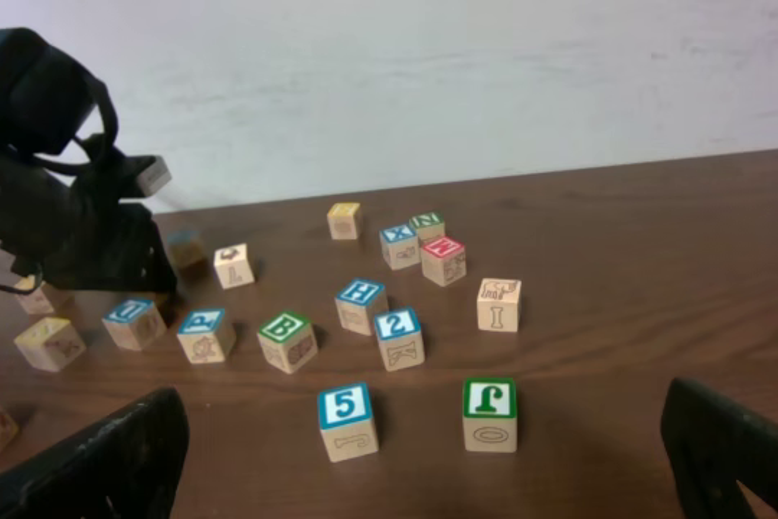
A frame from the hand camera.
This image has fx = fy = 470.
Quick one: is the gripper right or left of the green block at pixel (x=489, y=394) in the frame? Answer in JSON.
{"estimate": "left"}
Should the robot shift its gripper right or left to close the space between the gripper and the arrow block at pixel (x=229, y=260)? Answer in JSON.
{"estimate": "left"}
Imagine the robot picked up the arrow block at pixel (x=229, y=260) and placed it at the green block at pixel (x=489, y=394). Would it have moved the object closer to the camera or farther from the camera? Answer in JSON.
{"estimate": "closer"}
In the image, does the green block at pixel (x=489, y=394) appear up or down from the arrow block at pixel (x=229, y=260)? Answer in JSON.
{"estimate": "down"}
